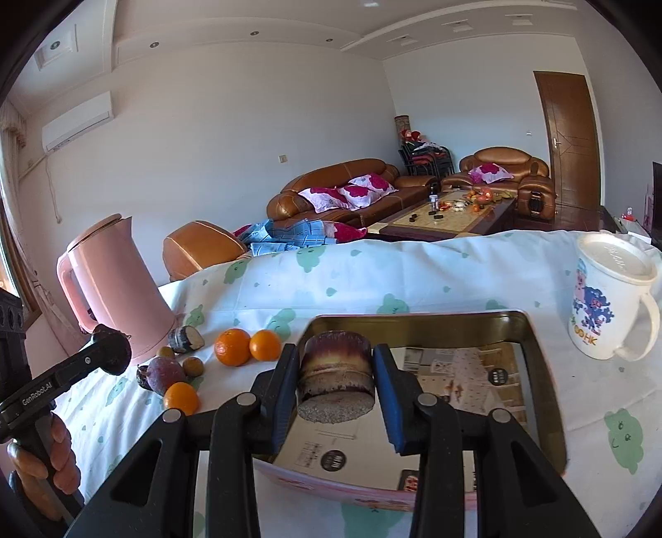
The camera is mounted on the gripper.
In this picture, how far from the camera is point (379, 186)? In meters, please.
Approximately 2.854 m.
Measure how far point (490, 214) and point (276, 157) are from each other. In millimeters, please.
The distance is about 2314 mm.
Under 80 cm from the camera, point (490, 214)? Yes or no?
No.
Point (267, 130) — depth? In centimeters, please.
246.6 cm, roughly.
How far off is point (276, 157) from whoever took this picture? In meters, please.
2.624 m.
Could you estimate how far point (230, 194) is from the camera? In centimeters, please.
It's about 238.1 cm away.
